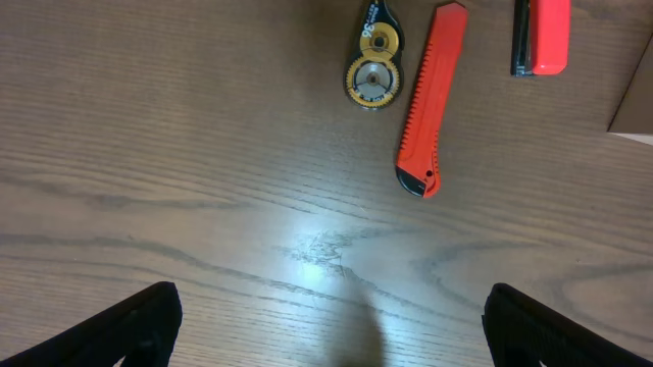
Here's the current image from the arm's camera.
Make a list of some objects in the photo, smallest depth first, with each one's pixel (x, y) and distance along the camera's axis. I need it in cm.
red and black stapler: [541, 30]; 21.6 cm
red utility knife: [416, 167]; 26.0 cm

